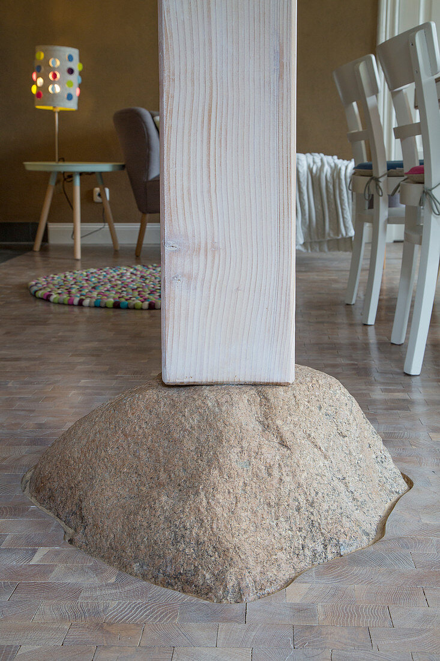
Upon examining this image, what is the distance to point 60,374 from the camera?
184 centimetres

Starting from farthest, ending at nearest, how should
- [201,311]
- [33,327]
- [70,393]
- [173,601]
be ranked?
[33,327] > [70,393] > [201,311] > [173,601]

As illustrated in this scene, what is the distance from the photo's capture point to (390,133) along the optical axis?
508 centimetres

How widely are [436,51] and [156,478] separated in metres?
1.36

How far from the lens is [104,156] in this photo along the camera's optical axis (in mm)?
5191

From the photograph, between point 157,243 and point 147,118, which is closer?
point 147,118

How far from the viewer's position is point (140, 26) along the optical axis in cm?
496

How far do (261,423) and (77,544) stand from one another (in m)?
0.33

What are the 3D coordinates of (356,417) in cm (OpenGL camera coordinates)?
(24, -15, -112)

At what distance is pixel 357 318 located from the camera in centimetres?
254

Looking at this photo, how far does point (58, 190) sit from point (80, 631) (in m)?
4.78

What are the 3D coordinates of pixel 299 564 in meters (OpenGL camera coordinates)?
(0.11, -0.33, -0.92)

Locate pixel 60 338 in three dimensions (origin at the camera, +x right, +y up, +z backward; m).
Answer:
(-0.56, -0.03, -2.27)

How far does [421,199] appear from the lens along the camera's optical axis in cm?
180

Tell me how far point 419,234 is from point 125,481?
1.27 meters

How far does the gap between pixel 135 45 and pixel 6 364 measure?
12.4 feet

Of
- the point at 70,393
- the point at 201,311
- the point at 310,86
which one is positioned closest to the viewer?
the point at 201,311

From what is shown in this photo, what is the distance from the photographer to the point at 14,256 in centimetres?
446

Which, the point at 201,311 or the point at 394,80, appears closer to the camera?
the point at 201,311

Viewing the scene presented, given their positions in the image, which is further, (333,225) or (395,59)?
(333,225)

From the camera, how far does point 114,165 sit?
4.30 m

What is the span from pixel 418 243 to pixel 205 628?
4.48 ft

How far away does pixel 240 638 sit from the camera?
78 centimetres
